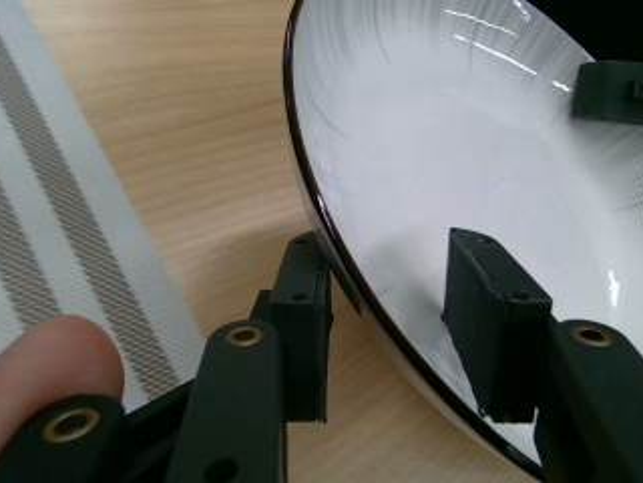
How far away does the plate at pixel (529, 202) sit from the point where this was shot?
roughly 17.3 centimetres

What's the camera's distance to the point at (85, 157)?
roughly 18.4 centimetres

Please report how much more distance separates the camera from the point at (137, 335) than from the point at (567, 393).
roughly 10.0 centimetres

Check whether the distance from the camera to the point at (43, 220) is below 20 centimetres.
yes

